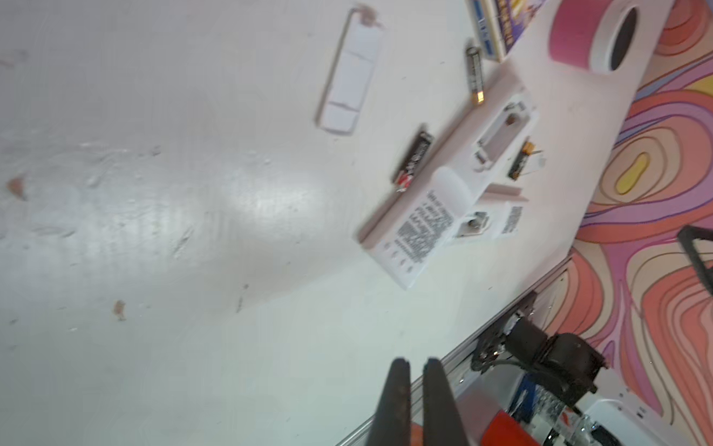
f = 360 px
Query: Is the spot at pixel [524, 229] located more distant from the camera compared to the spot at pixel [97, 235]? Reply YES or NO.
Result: YES
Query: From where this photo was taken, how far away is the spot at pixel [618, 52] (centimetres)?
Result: ~27.8 cm
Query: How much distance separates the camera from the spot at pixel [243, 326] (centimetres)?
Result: ~23.3 cm
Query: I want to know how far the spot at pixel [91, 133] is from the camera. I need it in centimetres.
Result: ~14.0 cm
